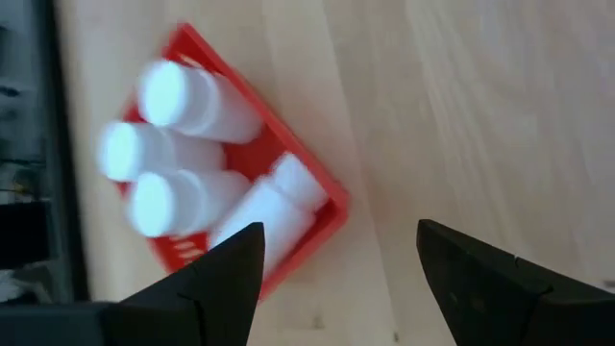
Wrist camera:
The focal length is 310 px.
If the gripper must move toward the round white cap near (163, 87), should it shift right or left in the camera image?
Options: right | left
left
With respect to the round white cap near (163, 87), does a rightward slide of the gripper in the camera image move it away from it or toward it?
Options: toward it | away from it
away from it
